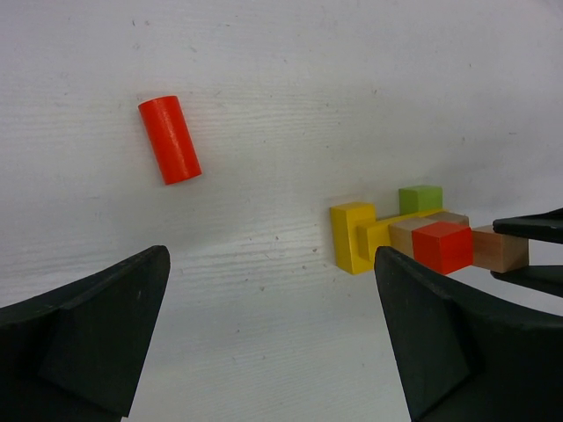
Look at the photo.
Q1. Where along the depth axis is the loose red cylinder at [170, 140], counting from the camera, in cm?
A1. 20.6 centimeters

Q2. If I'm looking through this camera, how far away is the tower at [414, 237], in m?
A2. 0.222 meters

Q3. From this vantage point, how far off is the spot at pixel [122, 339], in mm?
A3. 108 millimeters

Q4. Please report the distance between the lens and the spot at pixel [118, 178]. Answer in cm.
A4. 21.7 centimeters

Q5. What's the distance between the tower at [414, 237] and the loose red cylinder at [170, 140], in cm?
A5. 16.6 centimeters

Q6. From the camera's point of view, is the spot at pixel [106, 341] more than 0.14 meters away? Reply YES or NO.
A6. NO

